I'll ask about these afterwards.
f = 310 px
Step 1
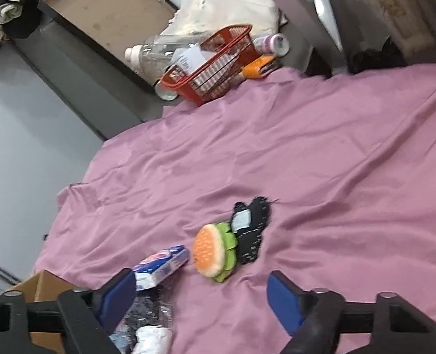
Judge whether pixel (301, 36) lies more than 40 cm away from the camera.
Yes.
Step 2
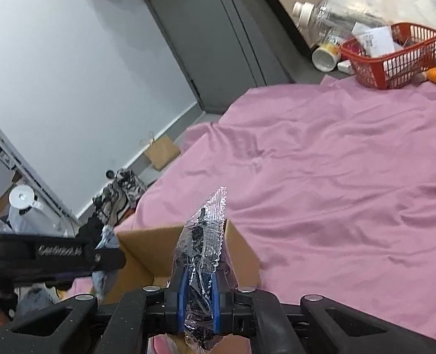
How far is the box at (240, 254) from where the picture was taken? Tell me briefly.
Depth: 29.4 cm.
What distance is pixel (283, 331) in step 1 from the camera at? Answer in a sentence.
The depth is 22.9 cm.
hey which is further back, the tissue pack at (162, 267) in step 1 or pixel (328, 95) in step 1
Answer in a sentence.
That's pixel (328, 95) in step 1.
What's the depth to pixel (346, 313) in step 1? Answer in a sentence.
Pixel (346, 313) in step 1 sits about 8.0 cm away.
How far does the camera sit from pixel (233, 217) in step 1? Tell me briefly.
Roughly 32.3 cm from the viewpoint.
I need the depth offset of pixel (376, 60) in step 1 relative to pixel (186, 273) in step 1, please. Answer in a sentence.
Pixel (376, 60) in step 1 is 38.2 cm farther back.
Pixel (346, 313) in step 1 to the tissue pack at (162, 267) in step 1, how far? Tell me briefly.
Just about 26.2 cm.
